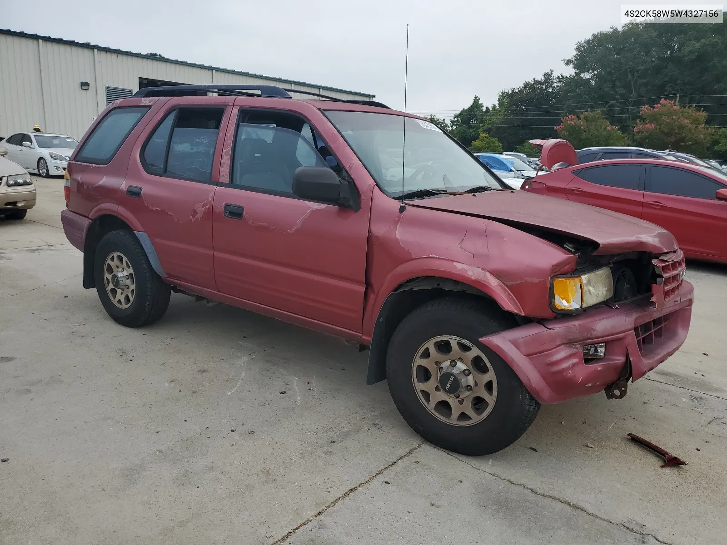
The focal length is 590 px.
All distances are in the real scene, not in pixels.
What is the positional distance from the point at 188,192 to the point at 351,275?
1.48 meters

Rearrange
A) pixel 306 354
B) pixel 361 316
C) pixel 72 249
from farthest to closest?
pixel 72 249
pixel 306 354
pixel 361 316

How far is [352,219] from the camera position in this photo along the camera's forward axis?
3283 millimetres

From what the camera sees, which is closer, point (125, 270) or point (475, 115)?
point (125, 270)

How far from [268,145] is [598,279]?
2141mm

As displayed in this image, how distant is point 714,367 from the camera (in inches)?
172

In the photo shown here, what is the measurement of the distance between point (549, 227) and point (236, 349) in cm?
258

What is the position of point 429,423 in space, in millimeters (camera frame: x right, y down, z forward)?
(344, 785, 3061)

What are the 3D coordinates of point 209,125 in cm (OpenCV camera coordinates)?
(-107, -102, 407)

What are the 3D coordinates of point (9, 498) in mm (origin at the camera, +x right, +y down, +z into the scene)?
(-1537, 982, 2559)

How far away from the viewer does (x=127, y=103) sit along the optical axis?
4.80 meters

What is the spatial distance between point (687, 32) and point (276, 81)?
135 feet

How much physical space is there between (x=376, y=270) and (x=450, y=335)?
569 millimetres

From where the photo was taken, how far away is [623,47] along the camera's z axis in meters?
56.6

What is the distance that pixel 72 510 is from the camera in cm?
250

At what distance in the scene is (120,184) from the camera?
4.54m

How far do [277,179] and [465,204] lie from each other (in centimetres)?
121

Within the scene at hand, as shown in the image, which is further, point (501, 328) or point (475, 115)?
point (475, 115)

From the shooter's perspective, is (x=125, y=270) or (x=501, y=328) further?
(x=125, y=270)

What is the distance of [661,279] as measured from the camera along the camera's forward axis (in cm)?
296

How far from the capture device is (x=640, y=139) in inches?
1061

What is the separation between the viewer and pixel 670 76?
5234 cm

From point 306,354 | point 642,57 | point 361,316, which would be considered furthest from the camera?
point 642,57
